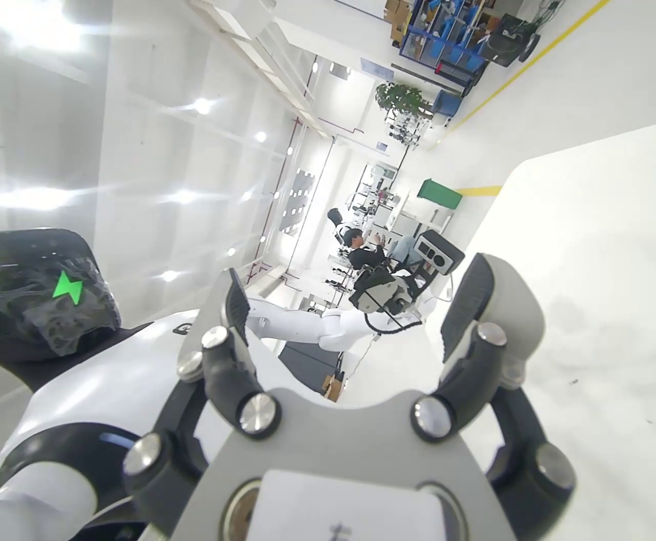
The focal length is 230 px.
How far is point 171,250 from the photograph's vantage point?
4.534 metres

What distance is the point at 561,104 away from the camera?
1.681m

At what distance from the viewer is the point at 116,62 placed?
2985 mm

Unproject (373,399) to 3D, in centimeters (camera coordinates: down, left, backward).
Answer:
(175.7, -31.2, -272.7)

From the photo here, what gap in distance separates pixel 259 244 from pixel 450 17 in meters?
6.509

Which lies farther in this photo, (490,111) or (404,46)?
(404,46)

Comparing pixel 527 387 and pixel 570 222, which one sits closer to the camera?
pixel 527 387

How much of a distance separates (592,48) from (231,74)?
209.72 inches

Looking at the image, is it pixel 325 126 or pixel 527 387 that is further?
pixel 325 126

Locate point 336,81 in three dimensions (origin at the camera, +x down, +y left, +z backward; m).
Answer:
(-4.702, 0.298, -6.268)

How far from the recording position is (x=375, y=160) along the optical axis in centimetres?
679.1

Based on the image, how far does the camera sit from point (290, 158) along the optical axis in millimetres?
6847

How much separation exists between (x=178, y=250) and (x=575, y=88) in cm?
602.4

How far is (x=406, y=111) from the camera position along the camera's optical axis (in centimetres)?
514.1

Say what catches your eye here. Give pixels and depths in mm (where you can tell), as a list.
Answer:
- black module (50, 303)
- potted plant (399, 97): 4940 mm
- green bin (439, 195): 2717 mm
- white table (589, 230): 384 mm

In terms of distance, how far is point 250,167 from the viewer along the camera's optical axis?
5639 millimetres

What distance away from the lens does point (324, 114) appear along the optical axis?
6.590 meters

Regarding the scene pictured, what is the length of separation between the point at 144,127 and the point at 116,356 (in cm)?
466.1
